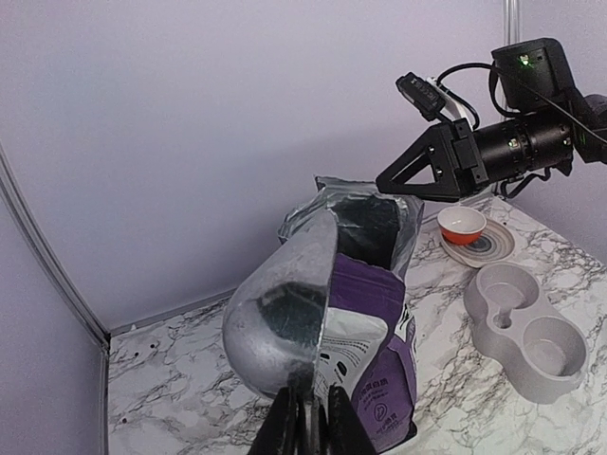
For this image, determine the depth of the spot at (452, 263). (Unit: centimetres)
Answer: 66.1 centimetres
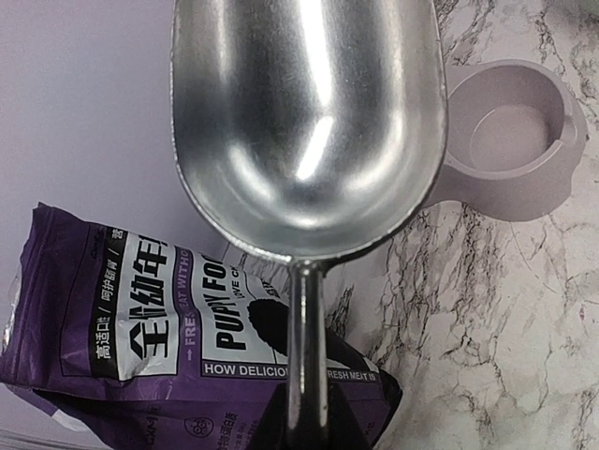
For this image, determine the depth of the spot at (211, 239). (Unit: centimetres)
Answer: 61.7 centimetres
